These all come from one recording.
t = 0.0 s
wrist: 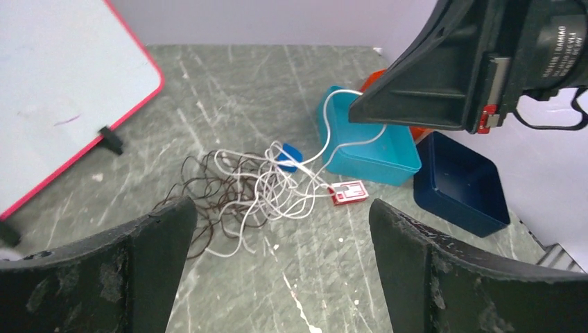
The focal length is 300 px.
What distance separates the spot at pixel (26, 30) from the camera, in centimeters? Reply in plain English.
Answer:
Depth: 33.5 cm.
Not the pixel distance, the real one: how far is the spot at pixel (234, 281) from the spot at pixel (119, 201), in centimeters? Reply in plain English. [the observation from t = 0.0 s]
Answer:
About 18.3 cm.
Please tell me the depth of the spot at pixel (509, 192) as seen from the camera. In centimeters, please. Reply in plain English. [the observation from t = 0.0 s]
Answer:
Depth: 75.7 cm.
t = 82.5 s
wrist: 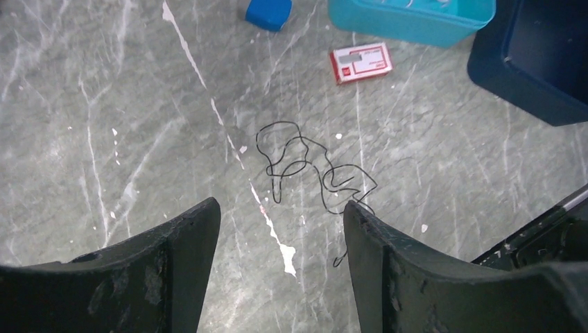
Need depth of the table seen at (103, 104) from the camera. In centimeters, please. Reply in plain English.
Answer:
It's roughly 29.6 cm from the lens.
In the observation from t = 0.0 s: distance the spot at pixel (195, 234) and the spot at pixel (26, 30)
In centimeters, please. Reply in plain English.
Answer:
~30.5 cm
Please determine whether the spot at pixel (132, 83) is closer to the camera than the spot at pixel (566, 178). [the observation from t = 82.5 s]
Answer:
Yes.
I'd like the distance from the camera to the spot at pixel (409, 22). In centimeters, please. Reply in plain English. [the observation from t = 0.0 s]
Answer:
Roughly 86.6 cm from the viewpoint.
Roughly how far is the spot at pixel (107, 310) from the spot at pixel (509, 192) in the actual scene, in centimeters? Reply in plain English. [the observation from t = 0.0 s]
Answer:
They're about 90.7 cm apart.
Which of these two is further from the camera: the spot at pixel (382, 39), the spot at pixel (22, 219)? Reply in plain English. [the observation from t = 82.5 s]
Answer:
I'd go with the spot at pixel (382, 39).
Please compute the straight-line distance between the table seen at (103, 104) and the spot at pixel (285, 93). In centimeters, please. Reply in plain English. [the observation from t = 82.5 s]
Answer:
Estimated: 18.6 cm.
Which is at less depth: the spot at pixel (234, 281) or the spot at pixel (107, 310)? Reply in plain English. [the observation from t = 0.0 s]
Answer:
That's the spot at pixel (107, 310).
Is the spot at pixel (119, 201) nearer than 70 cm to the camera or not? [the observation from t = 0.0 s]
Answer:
Yes.
